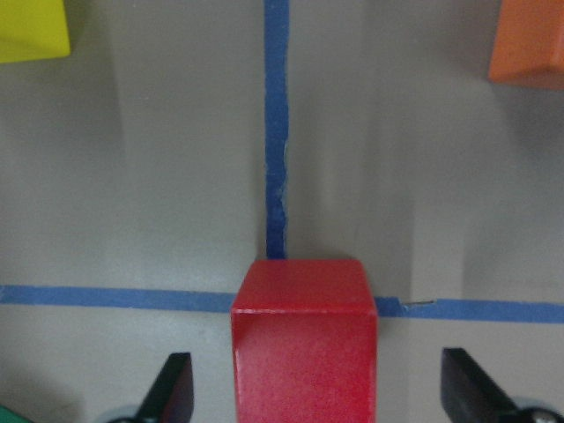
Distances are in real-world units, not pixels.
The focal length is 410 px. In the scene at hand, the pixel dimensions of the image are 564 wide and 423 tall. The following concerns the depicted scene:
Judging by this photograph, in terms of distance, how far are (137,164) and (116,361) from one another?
0.326 ft

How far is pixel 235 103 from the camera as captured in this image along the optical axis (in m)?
0.17

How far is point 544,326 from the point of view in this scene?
17.8 cm

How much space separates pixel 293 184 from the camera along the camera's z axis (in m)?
0.17

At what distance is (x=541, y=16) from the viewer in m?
0.12

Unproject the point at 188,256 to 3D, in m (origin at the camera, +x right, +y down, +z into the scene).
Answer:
(-0.043, 0.020, 0.186)

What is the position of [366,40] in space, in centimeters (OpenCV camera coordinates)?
(3.2, -6.7, 15.9)

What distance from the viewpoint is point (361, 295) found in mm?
144

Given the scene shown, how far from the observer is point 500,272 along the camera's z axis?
174mm

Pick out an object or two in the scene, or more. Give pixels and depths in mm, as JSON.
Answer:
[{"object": "red block", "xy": [304, 338], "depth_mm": 136}]

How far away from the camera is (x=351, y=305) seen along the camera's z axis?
13.6 centimetres

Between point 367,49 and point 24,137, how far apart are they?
15.2cm

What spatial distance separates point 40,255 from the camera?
193 mm

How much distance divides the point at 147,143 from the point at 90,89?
3.2cm

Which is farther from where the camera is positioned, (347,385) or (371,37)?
(371,37)

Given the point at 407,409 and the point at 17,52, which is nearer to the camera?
the point at 17,52

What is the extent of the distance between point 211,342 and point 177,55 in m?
0.13

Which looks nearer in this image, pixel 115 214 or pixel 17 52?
pixel 17 52
